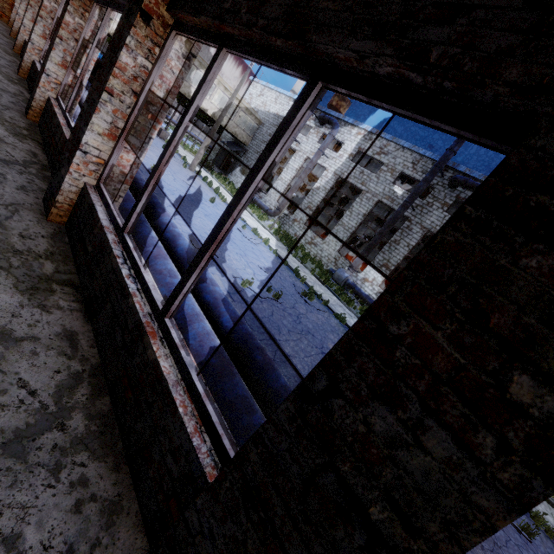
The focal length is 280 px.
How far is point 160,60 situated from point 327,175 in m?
23.3

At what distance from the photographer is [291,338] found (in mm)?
8367

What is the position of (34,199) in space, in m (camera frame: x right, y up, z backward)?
(-3.39, 1.08, -3.87)

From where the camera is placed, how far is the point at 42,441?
70.7 inches

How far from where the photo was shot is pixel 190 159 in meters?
27.4

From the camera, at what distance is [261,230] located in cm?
2006

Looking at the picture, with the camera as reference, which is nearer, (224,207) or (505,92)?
(505,92)

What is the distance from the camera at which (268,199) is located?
93.8 ft

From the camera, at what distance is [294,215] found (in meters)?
26.2

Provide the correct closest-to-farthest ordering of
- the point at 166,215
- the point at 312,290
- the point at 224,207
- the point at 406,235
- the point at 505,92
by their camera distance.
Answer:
1. the point at 505,92
2. the point at 166,215
3. the point at 312,290
4. the point at 224,207
5. the point at 406,235

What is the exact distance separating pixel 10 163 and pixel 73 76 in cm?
332

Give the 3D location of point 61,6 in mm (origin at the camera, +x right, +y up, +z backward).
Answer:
(-6395, 8041, -8234)

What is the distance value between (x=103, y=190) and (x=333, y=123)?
973 inches

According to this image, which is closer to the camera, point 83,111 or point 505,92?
point 505,92

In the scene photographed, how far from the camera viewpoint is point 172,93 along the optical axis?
3.57 m

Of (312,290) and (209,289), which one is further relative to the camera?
(312,290)

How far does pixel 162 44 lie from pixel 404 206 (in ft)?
62.3

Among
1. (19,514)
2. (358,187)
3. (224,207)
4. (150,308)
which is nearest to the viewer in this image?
(19,514)

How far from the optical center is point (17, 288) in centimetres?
258

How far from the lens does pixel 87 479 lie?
178 cm

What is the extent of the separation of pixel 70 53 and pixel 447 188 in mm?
20656

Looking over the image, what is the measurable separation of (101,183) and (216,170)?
32258 mm

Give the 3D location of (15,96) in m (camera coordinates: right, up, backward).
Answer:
(-6.50, 4.48, -6.88)
